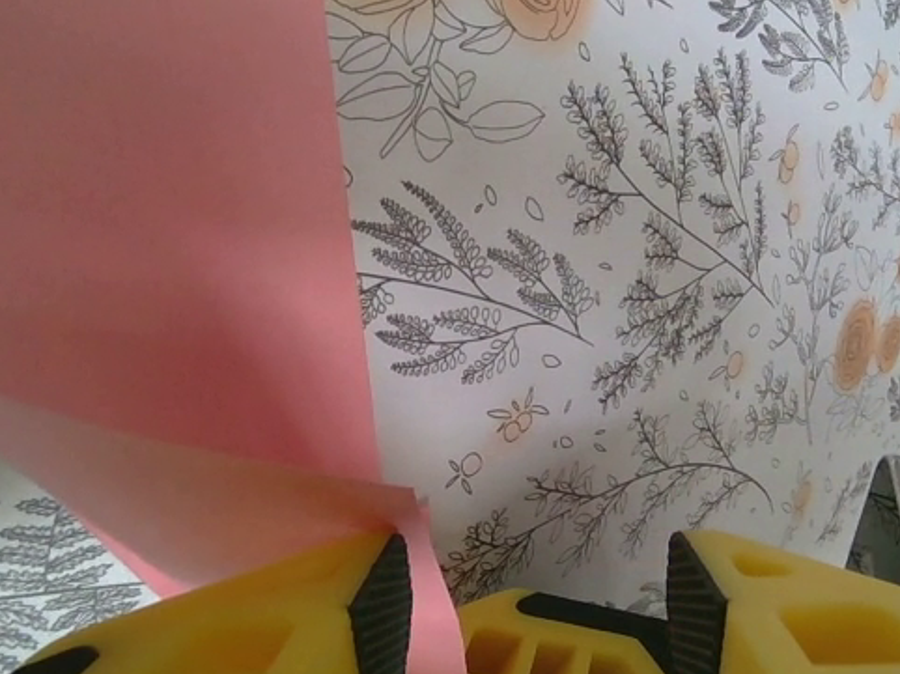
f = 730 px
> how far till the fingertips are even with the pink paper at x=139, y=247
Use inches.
1.0 inches
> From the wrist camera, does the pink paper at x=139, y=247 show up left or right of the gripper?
left
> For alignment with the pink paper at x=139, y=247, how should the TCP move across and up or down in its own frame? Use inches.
left 2.3 inches, then up 1.3 inches
